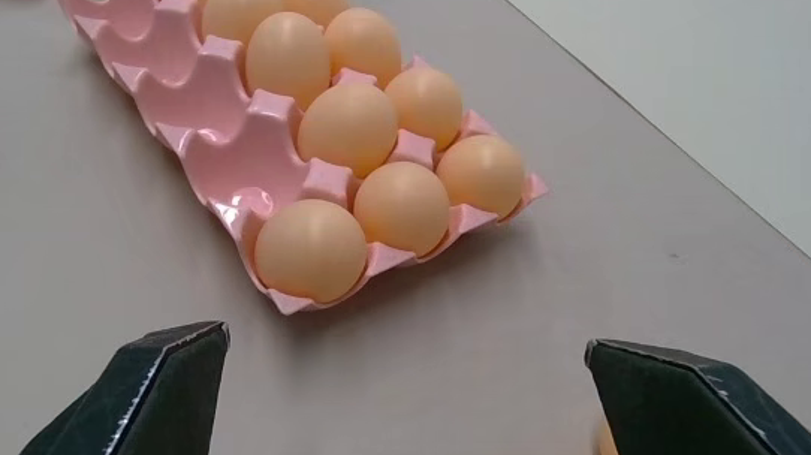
| lens-to-egg near x=311, y=246 distance (centimeters) | 20.3 |
| width across the egg near x=311, y=246 (centimeters) | 4.0 |
